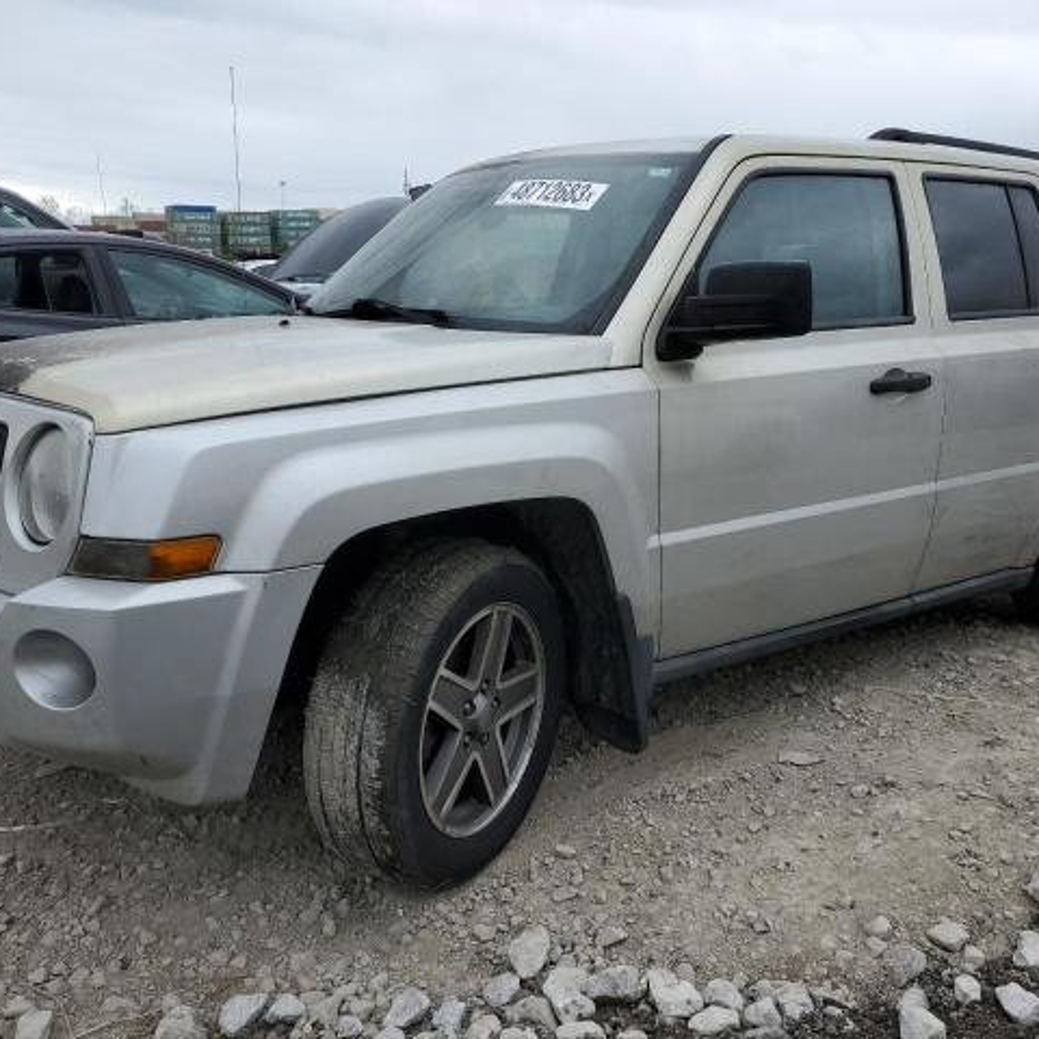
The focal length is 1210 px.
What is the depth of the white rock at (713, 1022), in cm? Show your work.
Opposite edges: (688, 1027), (738, 1013)
Actual span ≈ 10.4 cm
Apparent span = √((738 − 688)² + (1027 − 1013)²) = 52 px
Depth = focal length × actual span / apparent span = 1210 × 10.4 / 52 = 242.0 cm
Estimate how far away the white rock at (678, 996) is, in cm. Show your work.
Opposite edges: (648, 995), (702, 995)
Actual span ≈ 10.9 cm
Apparent span = 702 − 648 = 54 px
Depth = focal length × actual span / apparent span = 1210 × 10.9 / 54 = 244.2 cm
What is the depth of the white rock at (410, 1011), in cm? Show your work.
Opposite edges: (388, 1009), (430, 1009)
Actual span ≈ 8.5 cm
Apparent span = 430 − 388 = 42 px
Depth = focal length × actual span / apparent span = 1210 × 8.5 / 42 = 244.9 cm
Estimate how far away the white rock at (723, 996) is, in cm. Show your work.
Opposite edges: (702, 990), (744, 1000)
Actual span ≈ 8.8 cm
Apparent span = √((744 − 702)² + (1000 − 990)²) = 43 px
Depth = focal length × actual span / apparent span = 1210 × 8.8 / 43 = 247.6 cm
